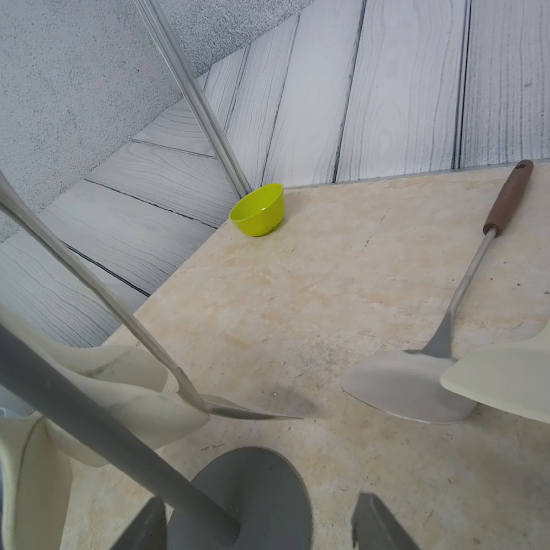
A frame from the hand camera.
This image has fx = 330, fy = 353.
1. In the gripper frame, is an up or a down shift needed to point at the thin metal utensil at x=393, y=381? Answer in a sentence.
To aim directly at the thin metal utensil at x=393, y=381, the end effector must shift, in its own frame, down.
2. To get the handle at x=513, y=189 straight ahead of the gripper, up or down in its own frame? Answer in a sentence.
In the gripper's own frame, the vertical direction toward the handle at x=513, y=189 is up.
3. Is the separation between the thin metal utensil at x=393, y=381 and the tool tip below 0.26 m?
yes
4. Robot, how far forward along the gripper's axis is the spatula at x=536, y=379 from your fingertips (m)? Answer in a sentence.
The gripper's remaining advance to be level with the spatula at x=536, y=379 is 0.117 m.
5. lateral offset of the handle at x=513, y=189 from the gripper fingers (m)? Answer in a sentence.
The left/right gap between the gripper fingers and the handle at x=513, y=189 measures 0.269 m right.
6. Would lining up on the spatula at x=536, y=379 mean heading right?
yes
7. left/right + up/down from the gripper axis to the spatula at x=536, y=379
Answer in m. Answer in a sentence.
To line the gripper up with the spatula at x=536, y=379 in its own frame, it should move 0.180 m right and 0.046 m down.
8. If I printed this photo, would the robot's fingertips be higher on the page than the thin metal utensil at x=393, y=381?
No.
